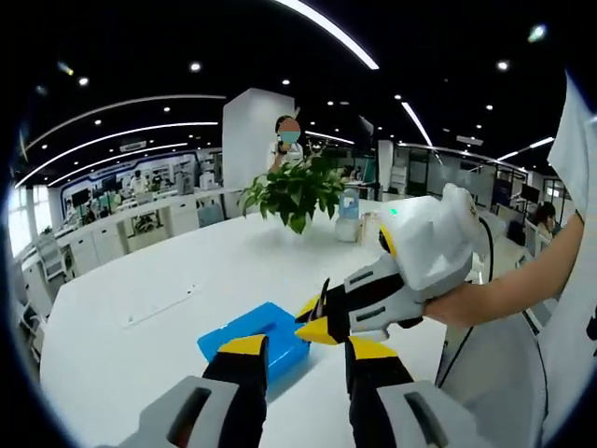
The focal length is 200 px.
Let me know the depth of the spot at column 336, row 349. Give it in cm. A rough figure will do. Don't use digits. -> thirty-two centimetres
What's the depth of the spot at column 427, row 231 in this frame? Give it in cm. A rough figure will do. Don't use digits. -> eleven centimetres
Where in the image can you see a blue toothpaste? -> blue toothpaste not visible
